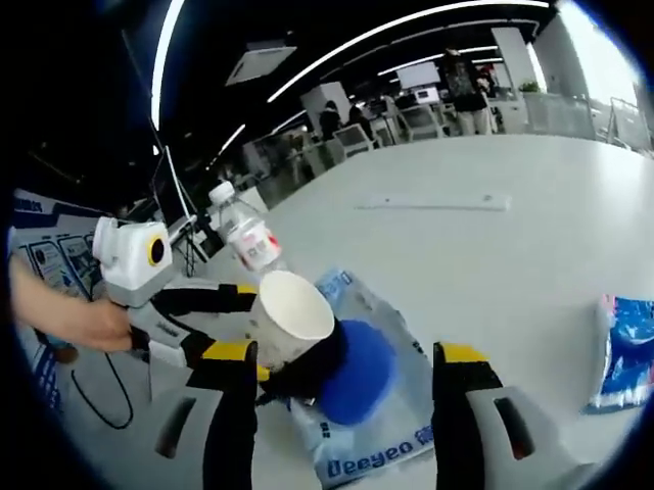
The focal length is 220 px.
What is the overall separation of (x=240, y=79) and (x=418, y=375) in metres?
3.989

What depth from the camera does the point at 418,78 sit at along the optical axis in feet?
7.341

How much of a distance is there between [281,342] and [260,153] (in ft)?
16.894

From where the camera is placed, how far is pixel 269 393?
0.149 m

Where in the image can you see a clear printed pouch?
[380,454]

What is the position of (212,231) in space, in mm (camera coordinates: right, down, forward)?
(-479, -68, 700)

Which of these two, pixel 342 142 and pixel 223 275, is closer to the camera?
pixel 223 275

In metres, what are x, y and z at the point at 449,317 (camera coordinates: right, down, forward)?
(0.099, 0.063, 0.173)

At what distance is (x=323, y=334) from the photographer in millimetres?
156

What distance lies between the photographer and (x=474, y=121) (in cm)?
177.7

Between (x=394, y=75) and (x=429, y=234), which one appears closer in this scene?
(x=429, y=234)

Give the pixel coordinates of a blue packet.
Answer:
(625, 347)

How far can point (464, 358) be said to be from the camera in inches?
3.02

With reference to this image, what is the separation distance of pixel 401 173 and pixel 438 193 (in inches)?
7.95

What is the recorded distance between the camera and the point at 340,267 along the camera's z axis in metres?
0.307

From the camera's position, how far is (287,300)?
0.161 meters

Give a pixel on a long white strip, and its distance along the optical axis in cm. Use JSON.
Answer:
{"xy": [433, 202], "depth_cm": 35.0}

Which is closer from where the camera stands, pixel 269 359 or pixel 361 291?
pixel 269 359

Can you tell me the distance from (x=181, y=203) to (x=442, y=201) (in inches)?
26.01

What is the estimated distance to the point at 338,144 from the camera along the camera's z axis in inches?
115.57
